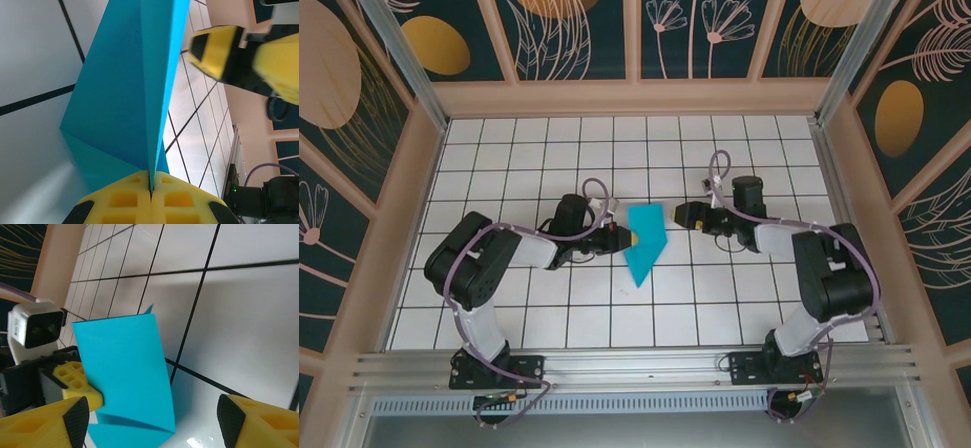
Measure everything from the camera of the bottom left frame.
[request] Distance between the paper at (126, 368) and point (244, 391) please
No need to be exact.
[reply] 92 mm
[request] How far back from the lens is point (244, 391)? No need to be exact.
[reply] 133 mm
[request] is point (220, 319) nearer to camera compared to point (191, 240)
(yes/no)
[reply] yes
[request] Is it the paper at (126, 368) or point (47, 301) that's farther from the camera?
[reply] point (47, 301)
